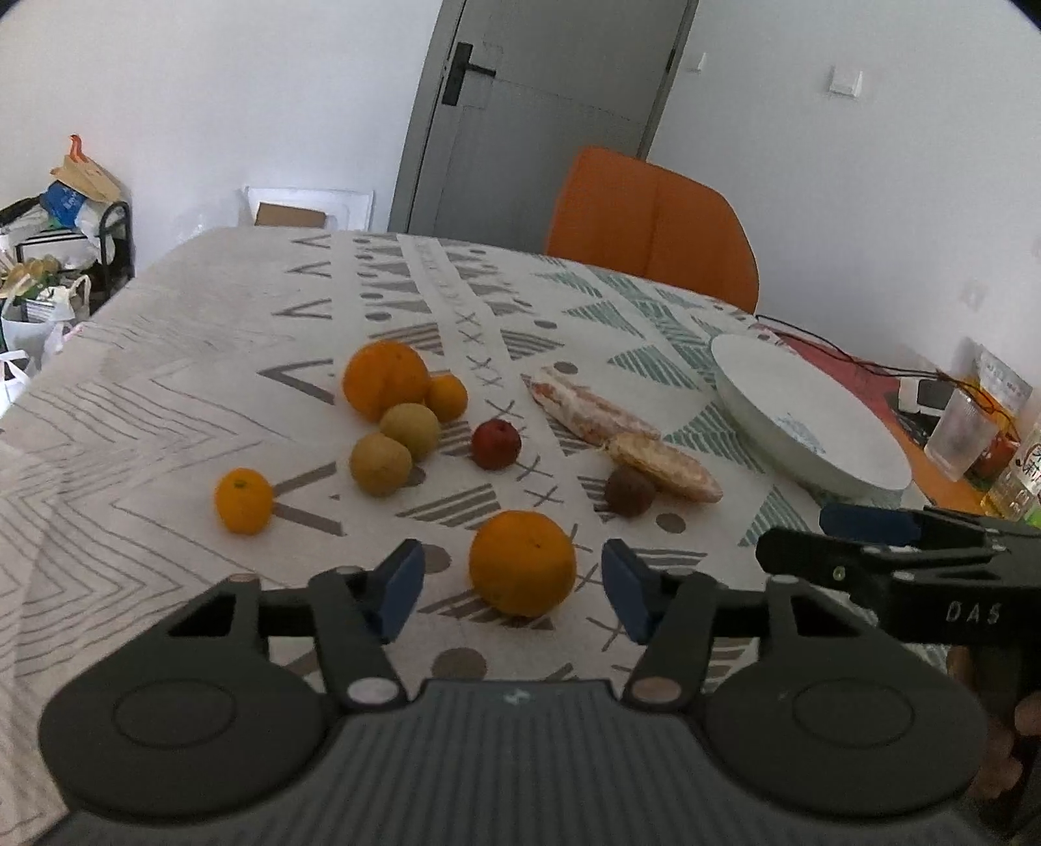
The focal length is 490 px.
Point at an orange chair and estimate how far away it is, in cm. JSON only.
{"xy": [650, 224], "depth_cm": 83.7}
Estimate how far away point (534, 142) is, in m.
1.493
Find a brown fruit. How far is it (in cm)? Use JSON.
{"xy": [629, 491], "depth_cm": 22.6}
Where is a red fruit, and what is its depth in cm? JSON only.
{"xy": [496, 444], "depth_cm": 22.9}
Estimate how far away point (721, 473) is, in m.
0.284
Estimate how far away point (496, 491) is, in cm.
22.5
